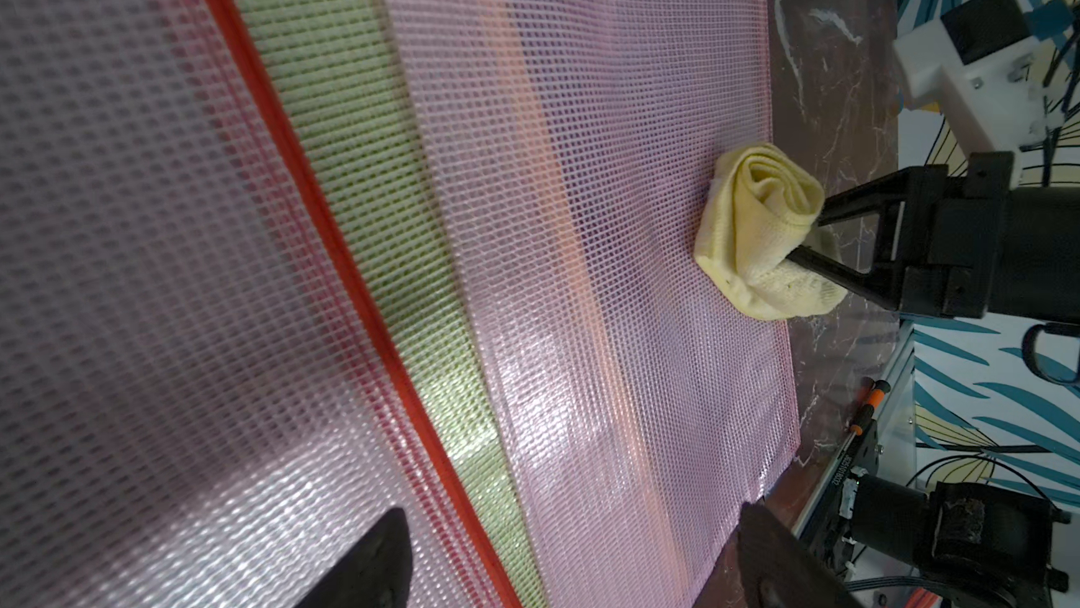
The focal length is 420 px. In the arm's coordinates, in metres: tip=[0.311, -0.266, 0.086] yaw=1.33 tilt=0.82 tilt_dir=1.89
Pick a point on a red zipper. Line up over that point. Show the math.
Red zipper: at (478, 537)
Spot straight below the gripper: (445, 432)
Error right in the picture ≈ 0.012 m
Error up in the picture ≈ -0.040 m
Picture right, in the arm's axes = (cos(yaw), sin(yaw)) = (cos(1.33), sin(1.33)) = (0.238, 0.971)
Picture up, in the arm's axes = (-sin(yaw), cos(yaw)) = (-0.971, 0.238)
Move = error right × picture right + error up × picture up = 0.012 × (0.238, 0.971) + (-0.040) × (-0.971, 0.238) = (0.042, 0.002) m
Goal = tip + move = (0.311, -0.266) + (0.042, 0.002) = (0.353, -0.264) m
Distance to move = √(0.042² + 0.002²) = 0.042 m
Lined up already (within 0.02 m)? 0.042 ≥ 0.02, so no
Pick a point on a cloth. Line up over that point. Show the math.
Cloth: at (760, 231)
Spot straight below the gripper: (445, 432)
Error right in the picture ≈ 0.155 m
Error up in the picture ≈ 0.069 m
Picture right, in the arm's axes = (cos(yaw), sin(yaw)) = (cos(1.33), sin(1.33)) = (0.238, 0.971)
Picture up, in the arm's axes = (-sin(yaw), cos(yaw)) = (-0.971, 0.238)
Move = error right × picture right + error up × picture up = 0.155 × (0.238, 0.971) + 0.069 × (-0.971, 0.238) = (-0.030, 0.167) m
Goal = tip + move = (0.311, -0.266) + (-0.030, 0.167) = (0.281, -0.099) m
Distance to move = √((-0.030)² + 0.167²) = 0.170 m
Lined up already (within 0.02 m)? 0.170 ≥ 0.02, so no
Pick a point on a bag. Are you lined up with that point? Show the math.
Bag: at (592, 174)
Spot straight below the gripper: (445, 432)
Error right in the picture ≈ 0.067 m
Error up in the picture ≈ 0.089 m
Picture right, in the arm's axes = (cos(yaw), sin(yaw)) = (cos(1.33), sin(1.33)) = (0.238, 0.971)
Picture up, in the arm's axes = (-sin(yaw), cos(yaw)) = (-0.971, 0.238)
Move = error right × picture right + error up × picture up = 0.067 × (0.238, 0.971) + 0.089 × (-0.971, 0.238) = (-0.070, 0.086) m
Goal = tip + move = (0.311, -0.266) + (-0.070, 0.086) = (0.241, -0.180) m
Distance to move = √((-0.070)² + 0.086²) = 0.111 m
Lined up (within 0.02 m)? 0.111 ≥ 0.02, so no
